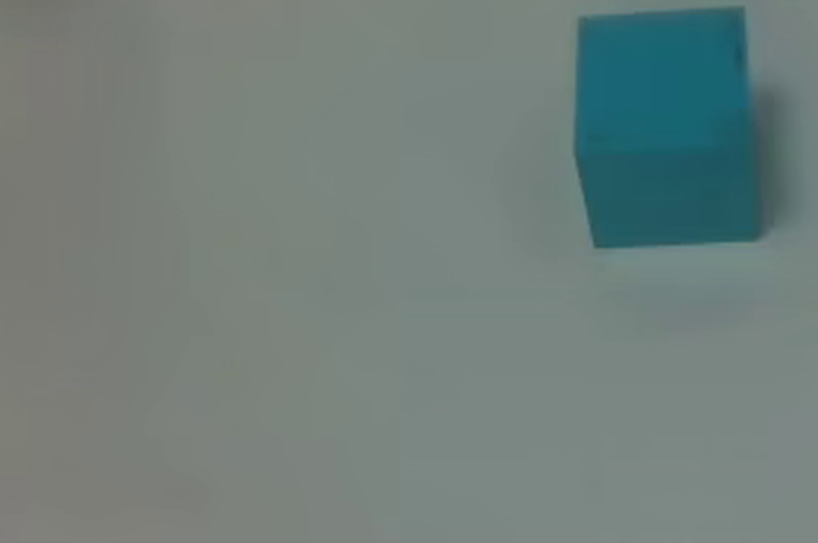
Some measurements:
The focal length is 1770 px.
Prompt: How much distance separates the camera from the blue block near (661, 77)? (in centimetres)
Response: 38.3cm

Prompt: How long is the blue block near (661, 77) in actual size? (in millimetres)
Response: 52mm

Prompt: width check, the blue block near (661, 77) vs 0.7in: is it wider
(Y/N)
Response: Y

